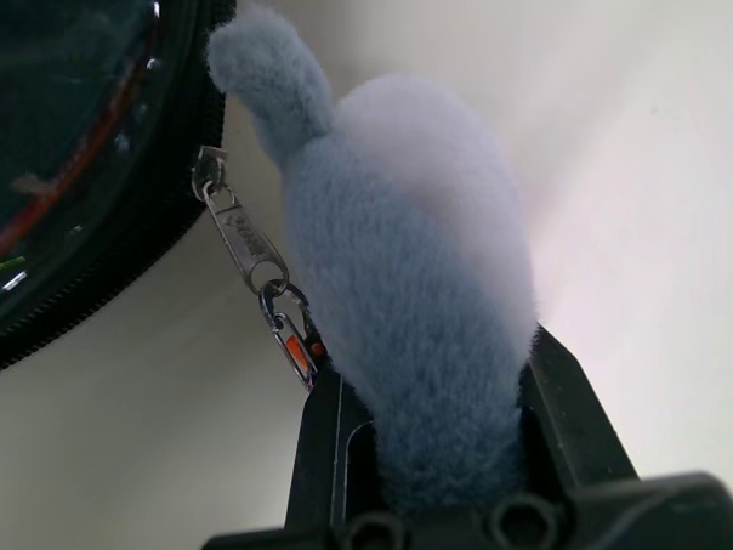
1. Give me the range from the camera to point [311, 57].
6.7 cm
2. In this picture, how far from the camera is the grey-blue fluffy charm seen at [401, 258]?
5.9 cm
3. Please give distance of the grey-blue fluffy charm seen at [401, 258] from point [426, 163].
1.7 cm
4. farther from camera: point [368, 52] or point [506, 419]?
Point [368, 52]
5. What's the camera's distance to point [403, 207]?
6.1 cm
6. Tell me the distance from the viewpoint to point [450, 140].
7.4 cm
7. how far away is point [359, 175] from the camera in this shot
6.3 cm
